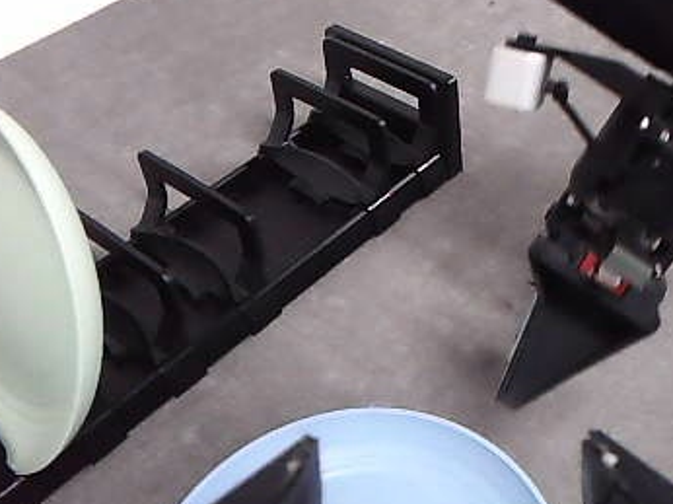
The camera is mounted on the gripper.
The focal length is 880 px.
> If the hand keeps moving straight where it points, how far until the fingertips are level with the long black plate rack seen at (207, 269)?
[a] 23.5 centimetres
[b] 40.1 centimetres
[b]
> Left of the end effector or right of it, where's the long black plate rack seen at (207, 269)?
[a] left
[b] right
[a]
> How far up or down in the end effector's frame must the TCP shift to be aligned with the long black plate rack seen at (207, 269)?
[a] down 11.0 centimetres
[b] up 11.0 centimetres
[a]
